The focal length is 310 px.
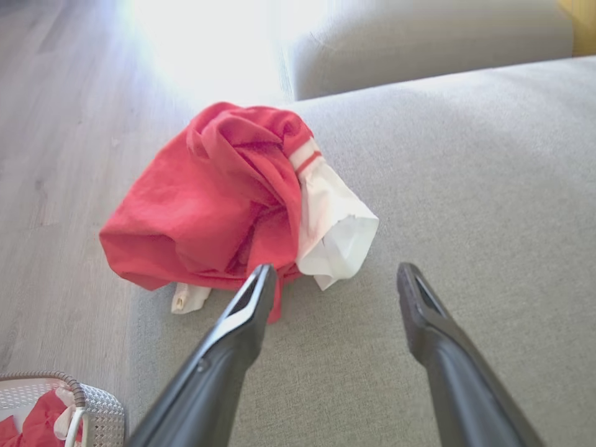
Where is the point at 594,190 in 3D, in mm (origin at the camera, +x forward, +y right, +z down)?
(309, 335, -37)

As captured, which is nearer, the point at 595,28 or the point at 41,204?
the point at 595,28

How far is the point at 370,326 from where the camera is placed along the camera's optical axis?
26.7 centimetres

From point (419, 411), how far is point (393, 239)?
0.15 meters

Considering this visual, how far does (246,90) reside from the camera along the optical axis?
1149 millimetres

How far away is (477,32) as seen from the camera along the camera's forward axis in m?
0.57

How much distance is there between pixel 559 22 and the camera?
54.3 cm

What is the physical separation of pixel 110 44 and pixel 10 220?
986 mm

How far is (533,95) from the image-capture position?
39.0 cm

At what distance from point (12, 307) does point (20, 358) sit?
0.455ft

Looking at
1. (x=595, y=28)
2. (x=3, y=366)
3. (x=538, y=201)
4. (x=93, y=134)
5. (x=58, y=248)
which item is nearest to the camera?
(x=538, y=201)

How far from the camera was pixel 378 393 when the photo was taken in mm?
239

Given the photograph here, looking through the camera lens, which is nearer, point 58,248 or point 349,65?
point 349,65

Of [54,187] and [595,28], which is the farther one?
[54,187]

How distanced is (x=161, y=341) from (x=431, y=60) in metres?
0.62

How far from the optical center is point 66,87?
1291 millimetres

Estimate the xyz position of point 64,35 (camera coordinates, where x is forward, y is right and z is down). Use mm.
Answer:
(1580, -1127, -913)

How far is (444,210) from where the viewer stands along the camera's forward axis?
32.2cm

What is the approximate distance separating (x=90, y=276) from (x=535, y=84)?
0.95 metres

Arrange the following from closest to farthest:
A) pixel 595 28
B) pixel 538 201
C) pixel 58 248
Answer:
pixel 538 201
pixel 595 28
pixel 58 248

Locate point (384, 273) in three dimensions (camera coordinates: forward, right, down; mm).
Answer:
(293, 85, 49)

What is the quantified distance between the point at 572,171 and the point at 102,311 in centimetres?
87.5

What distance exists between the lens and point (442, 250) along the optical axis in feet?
0.97
